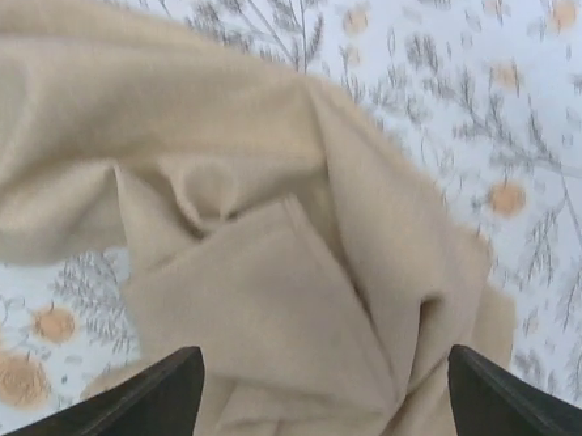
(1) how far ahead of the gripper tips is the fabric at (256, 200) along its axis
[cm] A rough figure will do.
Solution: 12 centimetres
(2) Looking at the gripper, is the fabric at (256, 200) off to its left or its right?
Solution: left
